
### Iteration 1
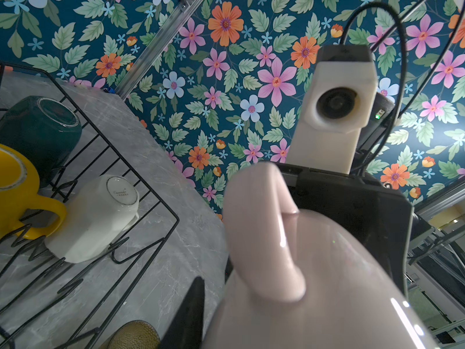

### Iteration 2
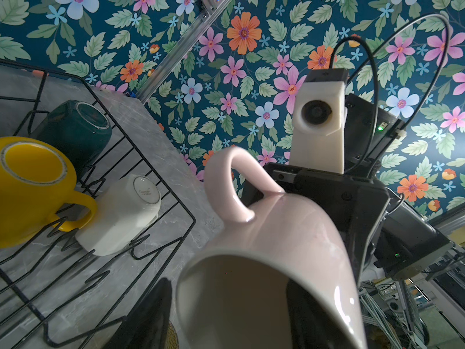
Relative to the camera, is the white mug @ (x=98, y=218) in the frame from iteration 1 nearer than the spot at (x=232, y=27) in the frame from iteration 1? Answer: Yes
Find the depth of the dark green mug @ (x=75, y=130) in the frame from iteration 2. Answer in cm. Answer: 26.5
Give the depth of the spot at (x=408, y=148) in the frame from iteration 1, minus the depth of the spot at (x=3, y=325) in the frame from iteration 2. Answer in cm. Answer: 45.5
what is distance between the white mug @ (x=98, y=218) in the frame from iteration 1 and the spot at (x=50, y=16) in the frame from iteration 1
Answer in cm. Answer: 45.5
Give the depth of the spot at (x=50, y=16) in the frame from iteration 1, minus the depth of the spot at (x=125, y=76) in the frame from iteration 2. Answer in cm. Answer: -23.9
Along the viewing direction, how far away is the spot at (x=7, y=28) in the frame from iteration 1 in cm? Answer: 37.7
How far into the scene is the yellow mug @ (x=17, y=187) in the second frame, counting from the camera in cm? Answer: 18.5
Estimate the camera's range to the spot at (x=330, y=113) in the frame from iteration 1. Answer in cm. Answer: 12.2
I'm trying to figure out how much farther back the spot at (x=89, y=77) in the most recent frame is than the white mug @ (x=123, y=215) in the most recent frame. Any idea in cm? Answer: 29.8
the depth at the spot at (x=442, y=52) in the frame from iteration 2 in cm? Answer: 58.0
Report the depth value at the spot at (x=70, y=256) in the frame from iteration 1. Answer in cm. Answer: 27.5
